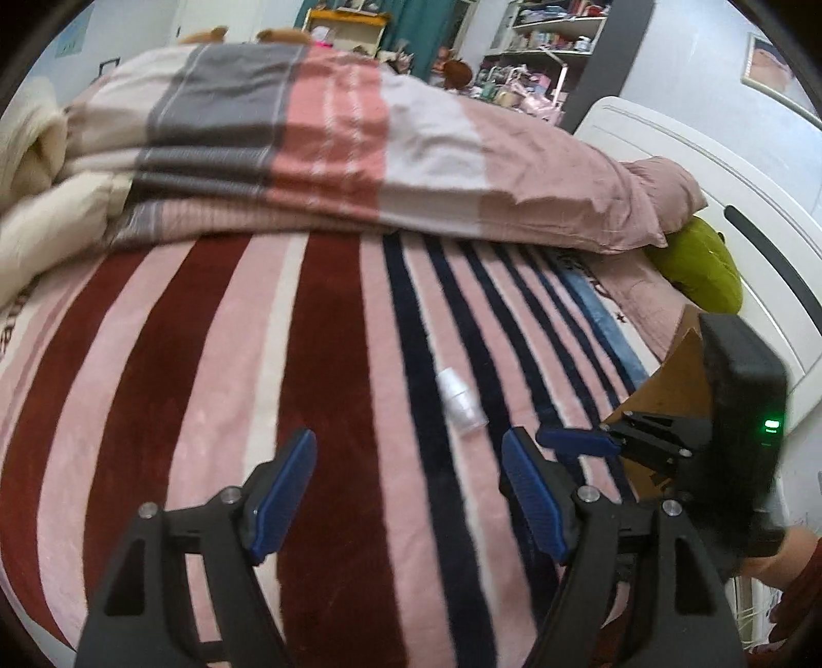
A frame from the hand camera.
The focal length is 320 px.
Operator: To put the brown cardboard box seen at x=668, y=391 dead centre, is aiming the camera a bit more to the left the correct fix?
Robot: no
Operator: Between the brown cardboard box seen at x=668, y=391 and the image centre, which has the smaller pixel x-coordinate, the object or the centre?
Robot: the centre
